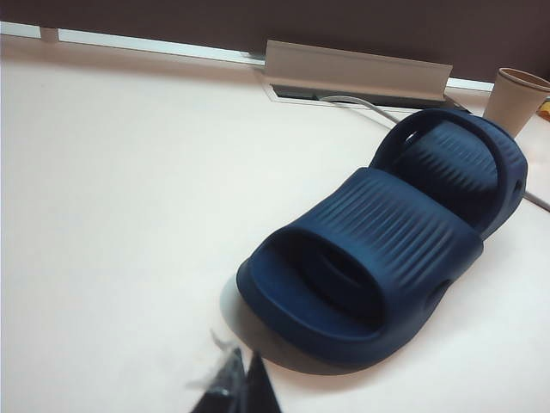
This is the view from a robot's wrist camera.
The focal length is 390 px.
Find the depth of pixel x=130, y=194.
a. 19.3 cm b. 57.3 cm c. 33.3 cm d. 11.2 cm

c

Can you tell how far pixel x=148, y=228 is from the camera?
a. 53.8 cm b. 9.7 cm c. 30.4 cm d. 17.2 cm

c

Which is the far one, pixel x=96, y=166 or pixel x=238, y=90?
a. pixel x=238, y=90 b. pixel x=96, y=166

a

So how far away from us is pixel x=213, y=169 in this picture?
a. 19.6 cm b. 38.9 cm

b

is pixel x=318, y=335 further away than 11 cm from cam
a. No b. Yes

b

